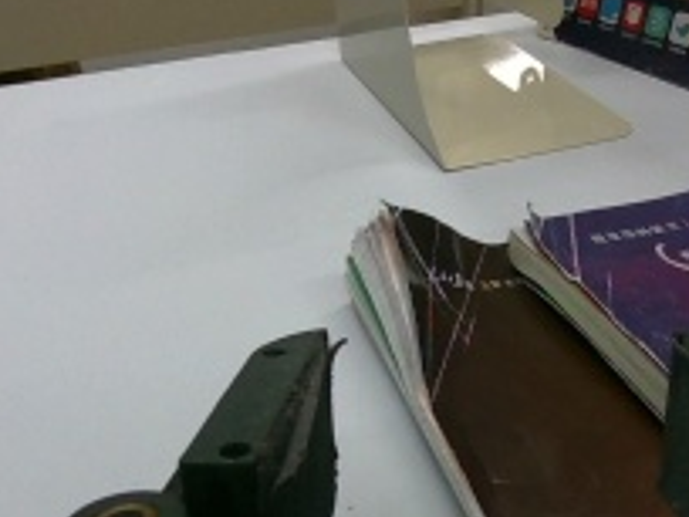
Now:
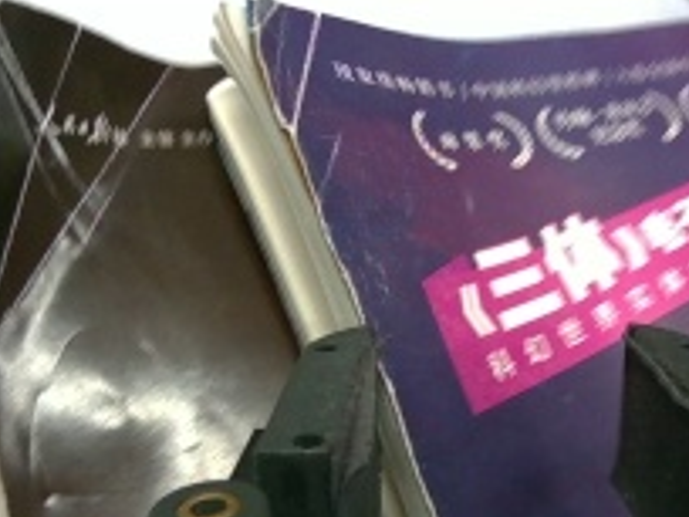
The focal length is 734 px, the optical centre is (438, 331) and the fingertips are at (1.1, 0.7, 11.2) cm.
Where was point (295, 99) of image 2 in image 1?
[573, 262]
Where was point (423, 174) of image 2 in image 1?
[676, 277]
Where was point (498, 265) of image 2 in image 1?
out of view
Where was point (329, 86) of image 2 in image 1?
[592, 249]
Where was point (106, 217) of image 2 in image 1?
[478, 330]
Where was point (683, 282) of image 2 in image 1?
out of view
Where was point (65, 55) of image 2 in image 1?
[434, 238]
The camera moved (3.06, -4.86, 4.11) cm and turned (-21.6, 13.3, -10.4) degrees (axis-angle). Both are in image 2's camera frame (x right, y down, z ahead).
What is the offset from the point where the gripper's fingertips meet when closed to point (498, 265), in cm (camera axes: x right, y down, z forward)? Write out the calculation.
Same point in image 1: out of view, so can't triangulate
Depth by eye ~ 12.7 cm
Right of the camera = (x - centre x) * depth / focal length = (498 - 438) * 12.7 / 734 = 1.0 cm
Down from the camera = (y - centre y) * depth / focal length = (265 - 331) * 12.7 / 734 = -1.1 cm
From the fingertips = (right, down, depth) - fingertips = (1.0, -1.1, 12.7) - (1.1, 0.7, 11.2) = (-0.1, -1.8, 1.5) cm
Would closing now pinch that exact spot? no
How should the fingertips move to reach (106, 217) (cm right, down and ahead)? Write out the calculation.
Same point in image 1: (478, 330)
Lens distortion: small
Without the rotation = (478, 330) rotated by (21.6, -13.3, 10.4) degrees = (328, 29)
Parallax in x = 328 - 106 = 222 px
Pixels from centre = 328 - 438 = -110 px
Depth = (focal length * move right - pixels from centre * move ahead) / parallax = (734 * 3.06 - (-110) * 4.11) / 222 = (2246.04 - (-452.1)) / 222 = 2698.14 / 222 = 12.2 cm
Right of the camera = (x - centre x) * depth / focal length = (106 - 438) * 12.2 / 734 = -5.5 cm
Down from the camera = (y - centre y) * depth / focal length = (217 - 331) * 12.2 / 734 = -1.9 cm
From the fingertips = (right, down, depth) - fingertips = (-5.5, -1.9, 12.2) - (1.1, 0.7, 11.2) = (-6.6, -2.6, 1.0) cm
Would closing now pinch that exact spot? no
